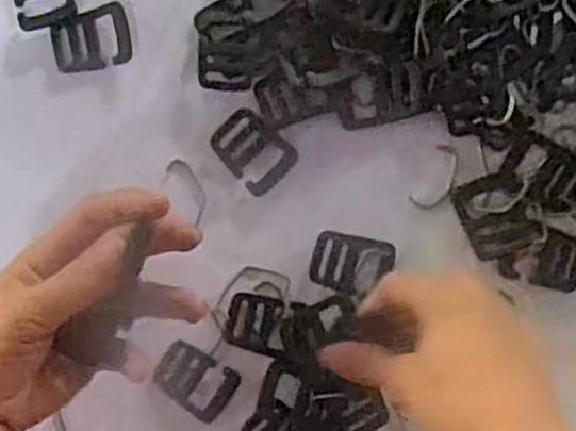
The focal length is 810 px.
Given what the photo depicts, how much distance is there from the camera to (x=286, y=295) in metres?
0.441

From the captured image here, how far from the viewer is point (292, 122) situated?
0.447 meters

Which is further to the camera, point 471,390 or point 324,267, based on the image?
point 324,267

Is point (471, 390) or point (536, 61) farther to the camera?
point (536, 61)

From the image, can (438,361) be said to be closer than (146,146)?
Yes

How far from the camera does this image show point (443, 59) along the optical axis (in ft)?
1.455

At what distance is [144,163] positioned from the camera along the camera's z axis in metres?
0.440

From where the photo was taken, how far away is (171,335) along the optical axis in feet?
1.425

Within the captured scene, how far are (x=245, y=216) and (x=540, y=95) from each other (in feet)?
0.544

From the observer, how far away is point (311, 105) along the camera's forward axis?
1.469 feet

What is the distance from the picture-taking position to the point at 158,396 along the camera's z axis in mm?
433

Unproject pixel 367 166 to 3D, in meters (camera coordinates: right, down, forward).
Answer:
(0.042, -0.026, 0.451)

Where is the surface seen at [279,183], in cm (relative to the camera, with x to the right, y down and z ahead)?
(-0.5, -1.7, 44.4)

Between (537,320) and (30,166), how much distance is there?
11.34 inches

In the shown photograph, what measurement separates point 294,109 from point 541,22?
13.3 cm

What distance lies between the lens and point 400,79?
0.444 m

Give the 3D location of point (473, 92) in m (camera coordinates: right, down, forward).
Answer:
(0.095, -0.063, 0.448)

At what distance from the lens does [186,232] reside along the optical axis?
1.154 feet

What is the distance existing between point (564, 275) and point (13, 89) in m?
0.316

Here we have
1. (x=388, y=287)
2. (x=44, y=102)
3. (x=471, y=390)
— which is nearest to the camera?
(x=471, y=390)

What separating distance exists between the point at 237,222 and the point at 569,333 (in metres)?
0.187

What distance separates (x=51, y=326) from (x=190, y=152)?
0.147 meters

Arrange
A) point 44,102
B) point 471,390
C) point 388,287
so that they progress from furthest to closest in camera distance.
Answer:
point 44,102
point 388,287
point 471,390
